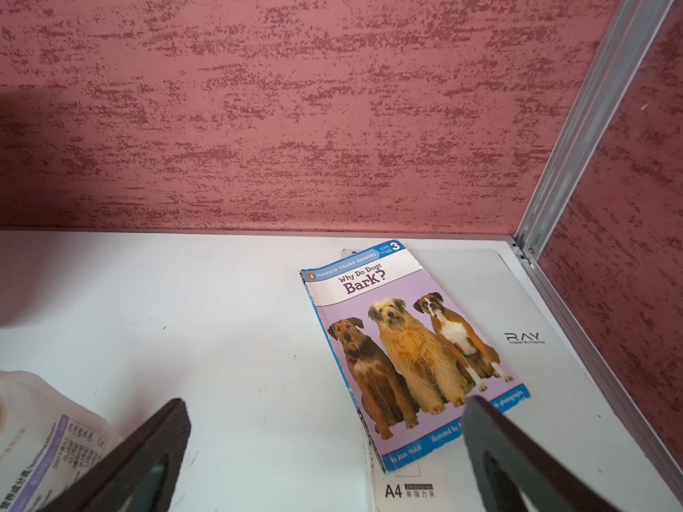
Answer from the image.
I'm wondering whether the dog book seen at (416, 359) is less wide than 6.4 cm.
no

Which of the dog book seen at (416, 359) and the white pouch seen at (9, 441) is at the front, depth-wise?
the white pouch

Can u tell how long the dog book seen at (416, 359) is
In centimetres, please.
~22.8 cm

